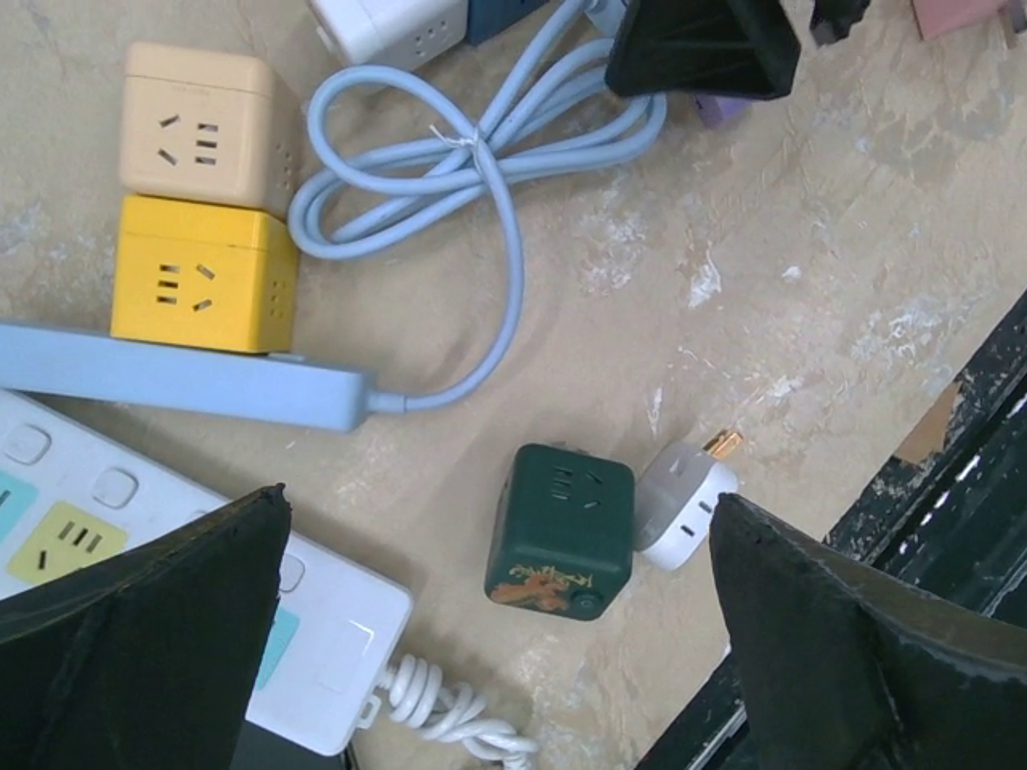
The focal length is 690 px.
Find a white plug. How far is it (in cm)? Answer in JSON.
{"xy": [684, 480], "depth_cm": 31.7}
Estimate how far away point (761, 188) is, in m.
0.357
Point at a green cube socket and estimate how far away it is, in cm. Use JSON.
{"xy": [557, 573], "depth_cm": 28.9}
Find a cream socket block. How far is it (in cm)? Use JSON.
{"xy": [212, 121], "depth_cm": 26.5}
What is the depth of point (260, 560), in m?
0.129
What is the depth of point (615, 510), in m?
0.302
